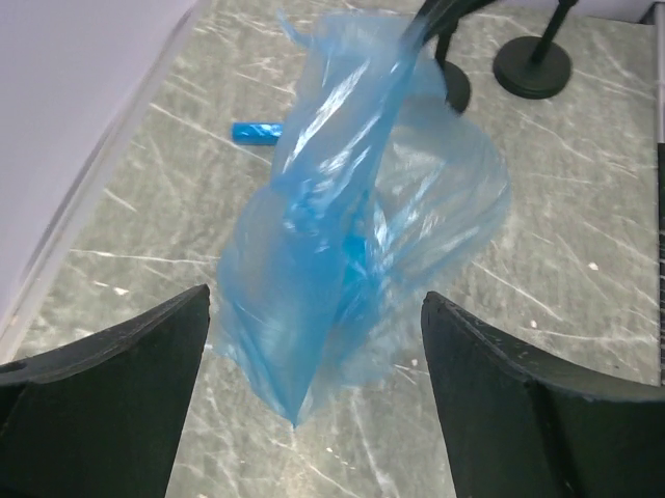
| distance camera to the spot at (x=609, y=153) | 54cm |
| the spot at (x=41, y=21) distance to camera | 45cm |
| closer one (the spot at (x=121, y=244), the spot at (x=57, y=418)) | the spot at (x=57, y=418) |
| Euclidean distance the spot at (x=162, y=37) to the spot at (x=609, y=153) | 68cm |
